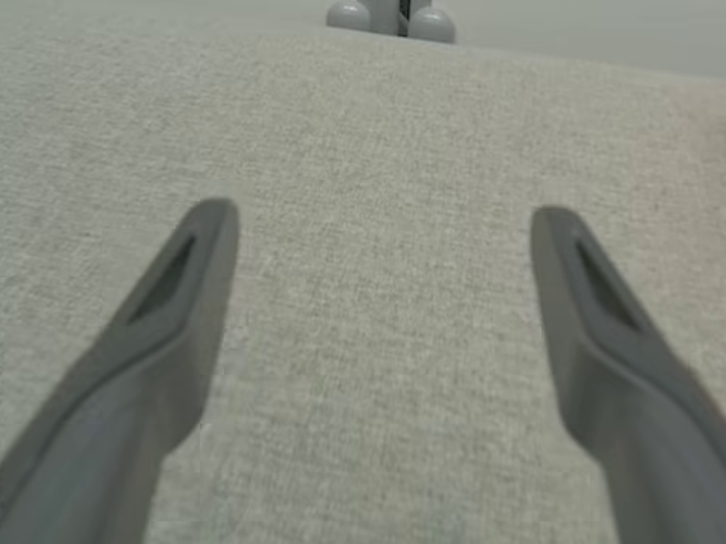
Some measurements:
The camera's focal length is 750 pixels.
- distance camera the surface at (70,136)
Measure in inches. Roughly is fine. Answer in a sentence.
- Relative to the camera, the surface at (70,136) sits at a depth of 10 in.
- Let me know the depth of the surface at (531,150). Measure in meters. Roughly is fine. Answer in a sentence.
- The distance from the camera to the surface at (531,150) is 0.25 m.
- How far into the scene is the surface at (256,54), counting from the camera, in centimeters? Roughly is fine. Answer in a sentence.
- The surface at (256,54) is at a depth of 31 cm.
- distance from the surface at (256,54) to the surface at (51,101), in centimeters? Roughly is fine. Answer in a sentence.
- The straight-line distance between the surface at (256,54) and the surface at (51,101) is 8 cm.
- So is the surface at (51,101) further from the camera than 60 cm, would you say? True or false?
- false
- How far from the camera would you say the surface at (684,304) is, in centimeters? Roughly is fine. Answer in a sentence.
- From the lens, the surface at (684,304) is about 20 cm away.
